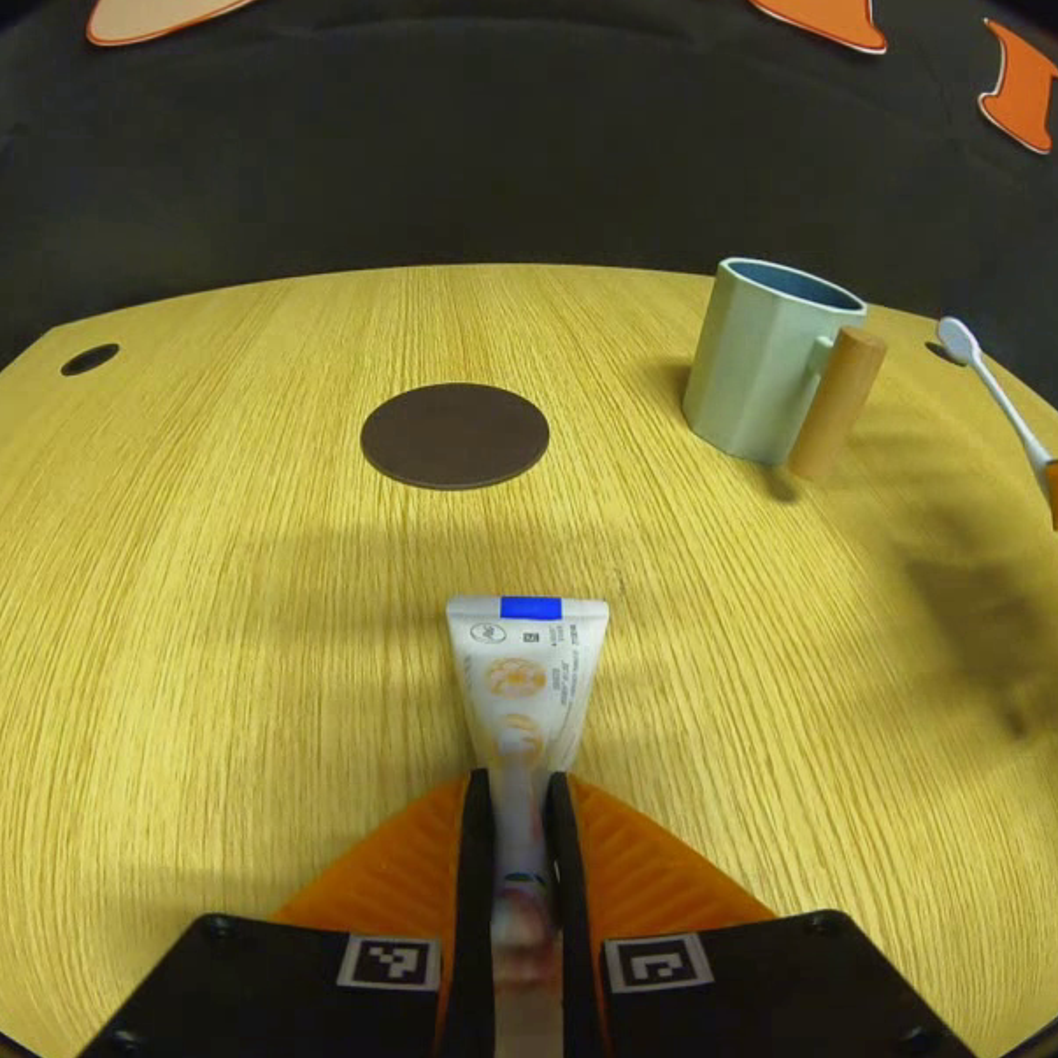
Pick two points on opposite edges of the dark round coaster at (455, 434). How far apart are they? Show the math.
Physical span ≈ 9.4 cm
Edges: (360, 436), (548, 436)
Span in pixels = 548 − 360 = 188 px
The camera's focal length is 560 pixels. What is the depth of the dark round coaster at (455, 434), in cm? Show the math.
Depth = focal length × physical span / span in pixels = 560 × 9.4 / 188 = 28.0 cm
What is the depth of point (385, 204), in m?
0.396
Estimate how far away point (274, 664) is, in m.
0.180
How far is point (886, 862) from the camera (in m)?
0.135
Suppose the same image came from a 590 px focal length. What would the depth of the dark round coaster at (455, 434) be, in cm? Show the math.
Depth = focal length × physical span / span in pixels = 590 × 9.4 / 188 = 29.5 cm
